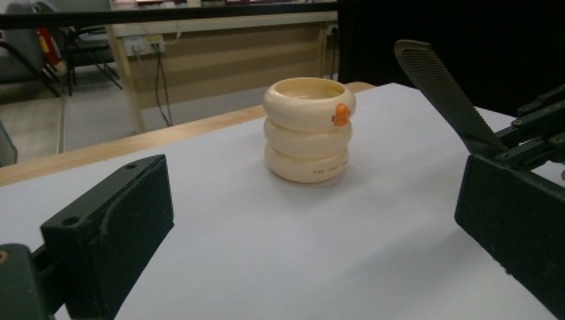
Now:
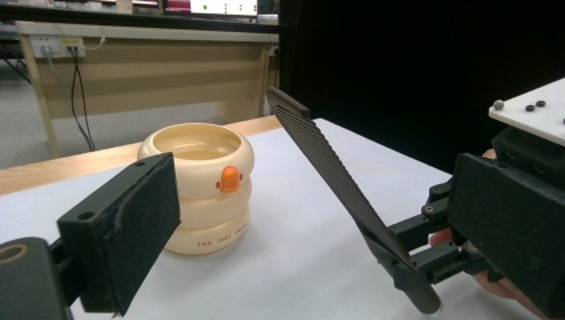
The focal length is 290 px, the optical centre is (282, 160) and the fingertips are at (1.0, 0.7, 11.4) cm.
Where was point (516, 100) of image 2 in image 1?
out of view
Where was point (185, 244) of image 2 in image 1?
[302, 172]
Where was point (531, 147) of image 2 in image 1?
out of view
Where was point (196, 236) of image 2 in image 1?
[311, 165]
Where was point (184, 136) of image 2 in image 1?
[293, 89]
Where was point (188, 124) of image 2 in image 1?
[295, 79]
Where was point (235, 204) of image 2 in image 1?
[341, 140]
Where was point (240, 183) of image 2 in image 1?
[348, 119]
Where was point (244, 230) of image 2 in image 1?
[345, 166]
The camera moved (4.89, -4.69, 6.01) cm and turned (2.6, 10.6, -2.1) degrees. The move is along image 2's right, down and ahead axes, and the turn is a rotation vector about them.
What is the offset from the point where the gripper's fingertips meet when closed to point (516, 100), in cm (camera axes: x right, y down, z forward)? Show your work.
Same point in image 1: out of view, so can't triangulate
Estimated depth ≈ 17.9 cm
Right of the camera ≈ 14.6 cm
Down from the camera ≈ -3.7 cm
From the fingertips = (right, down, depth) - fingertips = (14.6, -3.7, 17.9) - (1.0, 0.7, 11.4) = (13.6, -4.4, 6.5) cm
If I closed now, would that point be between the fingertips? no
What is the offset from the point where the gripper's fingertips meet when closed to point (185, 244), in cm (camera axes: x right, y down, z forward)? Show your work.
Same point in image 1: (302, 172)
Lens distortion: small
With the camera's turn undone = (302, 172) rotated by (-2.6, -10.6, 2.1) degrees = (247, 185)
Parallax in x = 247 - 185 = 62 px
Pixels from centre = 247 - 282 = -35 px
Depth = (focal length * move right - pixels from centre * move ahead) / parallax = (290 * 4.89 - (-35) * 6.01) / 62 = (1418.1 - (-210.35)) / 62 = 1628.45 / 62 = 26.3 cm
Right of the camera = (x - centre x) * depth / focal length = (185 - 282) * 26.3 / 290 = -8.8 cm
Down from the camera = (y - centre y) * depth / focal length = (244 - 160) * 26.3 / 290 = 7.6 cm
From the fingertips = (right, down, depth) - fingertips = (-8.8, 7.6, 26.3) - (1.0, 0.7, 11.4) = (-9.8, 6.9, 14.9) cm
If I closed now, would that point be between the fingertips? no
